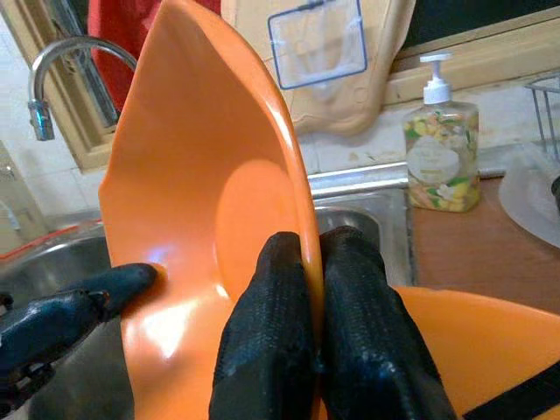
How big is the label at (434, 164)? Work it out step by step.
Real span ≈ 5.7 cm
Endpoints: (411, 149), (453, 176)
Span in pixels = √((453 - 411)² + (176 - 149)²) = 50 px
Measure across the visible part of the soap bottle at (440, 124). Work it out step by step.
Real span ≈ 17.8 cm
Endpoints: (439, 53), (443, 210)
Span in pixels = √((443 - 439)² + (210 - 53)²) = 157 px
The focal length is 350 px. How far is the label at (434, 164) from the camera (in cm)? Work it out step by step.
Distance from the camera = focal length · real span / span in pixels = 350 · 5.7 / 50 = 39.9 cm
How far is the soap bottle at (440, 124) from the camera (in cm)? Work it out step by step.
Distance from the camera = focal length · real span / span in pixels = 350 · 17.8 / 157 = 39.7 cm
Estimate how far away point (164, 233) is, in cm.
24.0
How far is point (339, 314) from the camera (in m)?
0.065
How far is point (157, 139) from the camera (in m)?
0.211
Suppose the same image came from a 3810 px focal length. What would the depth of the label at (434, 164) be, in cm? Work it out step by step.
Distance from the camera = focal length · real span / span in pixels = 3810 · 5.7 / 50 = 434.3 cm
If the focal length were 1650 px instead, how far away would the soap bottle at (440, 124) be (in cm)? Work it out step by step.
Distance from the camera = focal length · real span / span in pixels = 1650 · 17.8 / 157 = 187.1 cm
